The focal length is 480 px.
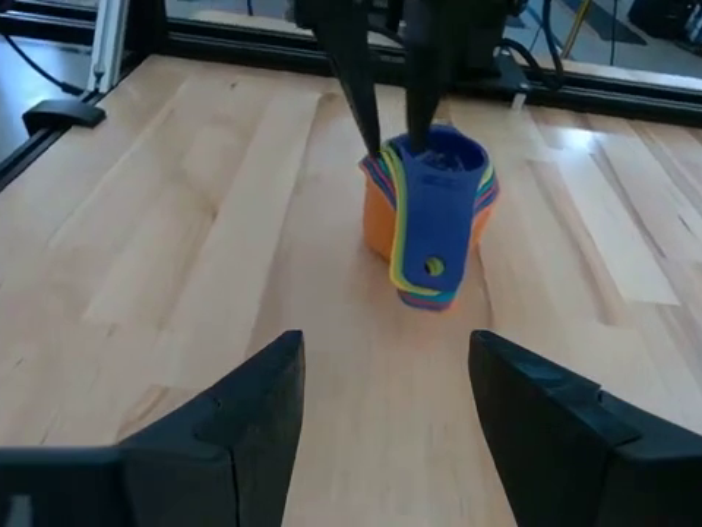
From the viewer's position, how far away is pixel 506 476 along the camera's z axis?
88 mm

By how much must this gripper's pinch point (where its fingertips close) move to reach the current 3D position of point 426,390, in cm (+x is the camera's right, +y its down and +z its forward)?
(2.9, 4.6, 13.7)

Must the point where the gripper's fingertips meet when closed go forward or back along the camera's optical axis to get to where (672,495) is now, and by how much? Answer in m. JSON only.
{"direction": "back", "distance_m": 0.059}

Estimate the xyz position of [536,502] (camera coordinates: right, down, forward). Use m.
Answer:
(0.031, 0.039, 0.078)

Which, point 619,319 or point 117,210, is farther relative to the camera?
point 117,210

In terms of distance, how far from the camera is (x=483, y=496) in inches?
8.17

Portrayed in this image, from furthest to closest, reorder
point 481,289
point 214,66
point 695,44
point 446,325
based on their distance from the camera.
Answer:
point 695,44 > point 214,66 > point 481,289 > point 446,325

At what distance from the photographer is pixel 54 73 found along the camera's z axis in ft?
1.60

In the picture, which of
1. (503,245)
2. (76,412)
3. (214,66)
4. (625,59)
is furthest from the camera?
(625,59)

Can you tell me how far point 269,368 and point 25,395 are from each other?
197mm

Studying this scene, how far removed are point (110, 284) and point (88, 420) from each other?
0.09 metres

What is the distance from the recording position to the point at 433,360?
26.0 centimetres

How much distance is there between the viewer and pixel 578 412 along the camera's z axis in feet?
0.22

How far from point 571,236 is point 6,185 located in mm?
414

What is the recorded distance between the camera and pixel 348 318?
0.28 metres

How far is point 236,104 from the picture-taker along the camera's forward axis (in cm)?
46.4

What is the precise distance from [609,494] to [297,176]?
344mm

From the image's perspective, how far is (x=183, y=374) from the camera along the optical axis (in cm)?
23.6

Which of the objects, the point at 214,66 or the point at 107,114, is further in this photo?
the point at 214,66

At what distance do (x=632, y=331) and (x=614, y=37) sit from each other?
4283 mm

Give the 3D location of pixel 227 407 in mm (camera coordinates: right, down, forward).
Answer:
(-18, 21, 68)

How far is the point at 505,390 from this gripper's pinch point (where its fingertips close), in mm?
29

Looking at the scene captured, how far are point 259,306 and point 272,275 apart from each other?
2.7 centimetres

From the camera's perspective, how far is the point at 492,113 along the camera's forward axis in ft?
1.69

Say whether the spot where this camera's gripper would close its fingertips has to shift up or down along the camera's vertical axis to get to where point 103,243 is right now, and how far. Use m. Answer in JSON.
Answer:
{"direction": "up", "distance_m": 0.032}

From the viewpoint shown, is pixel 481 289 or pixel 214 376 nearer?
pixel 214 376

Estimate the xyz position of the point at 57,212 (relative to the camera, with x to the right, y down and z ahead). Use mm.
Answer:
(-196, -34, 315)
